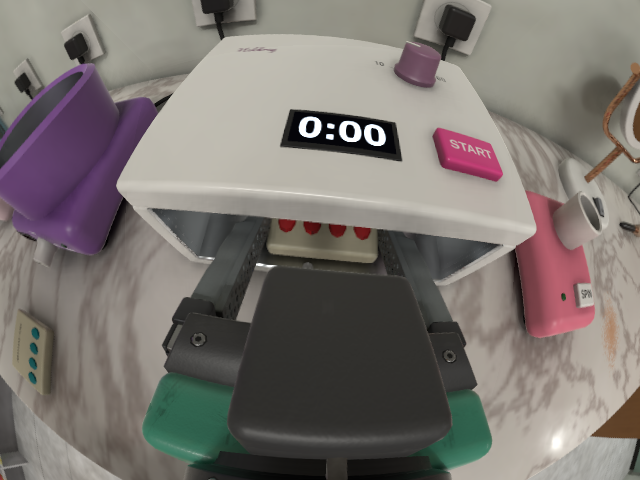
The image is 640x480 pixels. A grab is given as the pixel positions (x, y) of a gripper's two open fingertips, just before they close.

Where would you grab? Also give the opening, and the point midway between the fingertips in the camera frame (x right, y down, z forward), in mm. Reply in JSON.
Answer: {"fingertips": [[45, 316], [48, 400]], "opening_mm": 87, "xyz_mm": [-269, 116, 112]}

